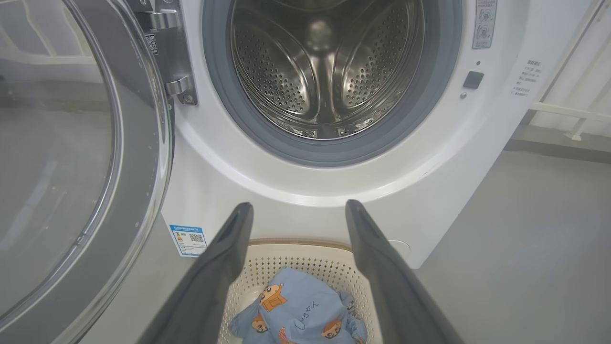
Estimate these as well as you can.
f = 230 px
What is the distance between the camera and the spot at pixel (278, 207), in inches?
17.4

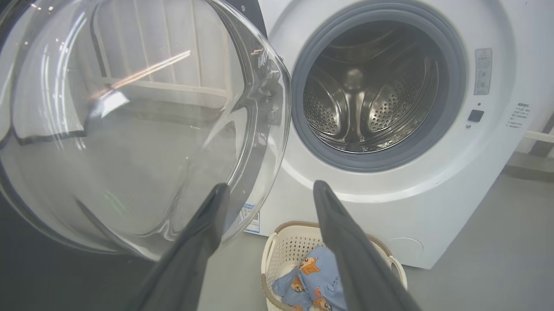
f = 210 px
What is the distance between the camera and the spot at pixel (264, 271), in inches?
17.1

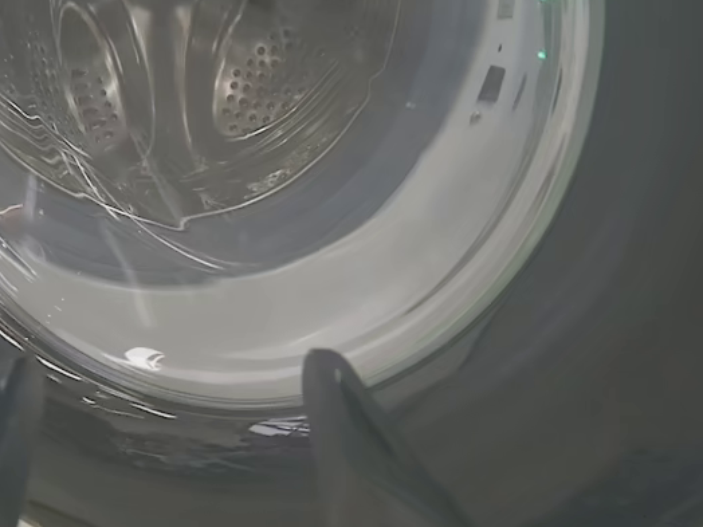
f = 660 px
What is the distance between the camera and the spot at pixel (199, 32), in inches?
15.1

